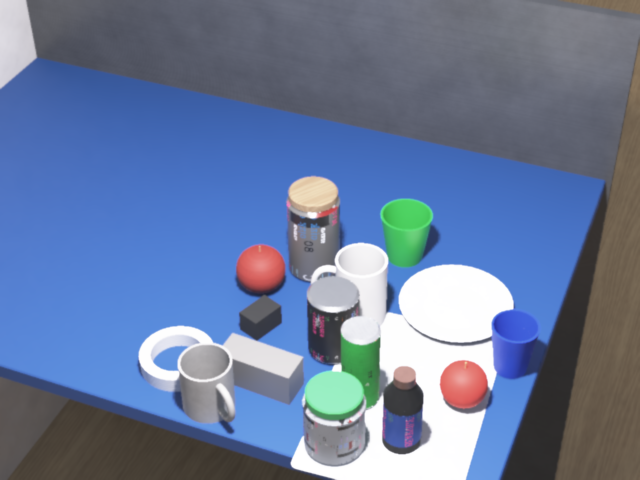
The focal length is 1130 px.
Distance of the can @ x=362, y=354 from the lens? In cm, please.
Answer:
149
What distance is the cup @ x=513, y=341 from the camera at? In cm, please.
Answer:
155
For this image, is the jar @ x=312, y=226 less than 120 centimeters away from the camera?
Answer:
nope
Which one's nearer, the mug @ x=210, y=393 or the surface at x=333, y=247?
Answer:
mug @ x=210, y=393
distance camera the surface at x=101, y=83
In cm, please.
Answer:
223
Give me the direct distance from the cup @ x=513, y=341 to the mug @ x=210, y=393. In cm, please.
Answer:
42
